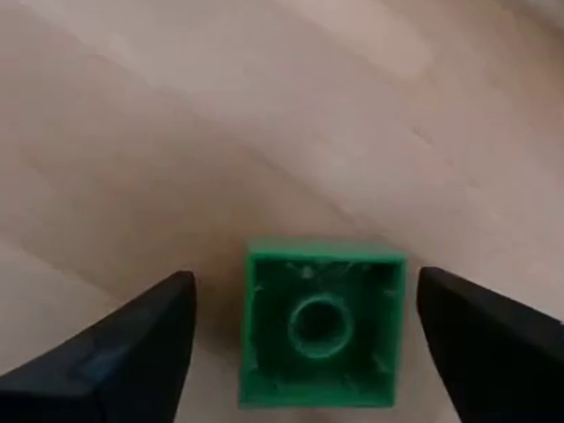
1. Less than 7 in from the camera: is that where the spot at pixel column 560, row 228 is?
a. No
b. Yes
b
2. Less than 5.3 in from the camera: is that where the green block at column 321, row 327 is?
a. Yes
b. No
a
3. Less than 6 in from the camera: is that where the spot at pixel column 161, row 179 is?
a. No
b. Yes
b
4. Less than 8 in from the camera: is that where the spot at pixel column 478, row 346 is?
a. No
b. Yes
b
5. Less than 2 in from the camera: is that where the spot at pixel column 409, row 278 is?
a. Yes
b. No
b
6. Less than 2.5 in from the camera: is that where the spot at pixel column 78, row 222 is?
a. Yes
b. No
b
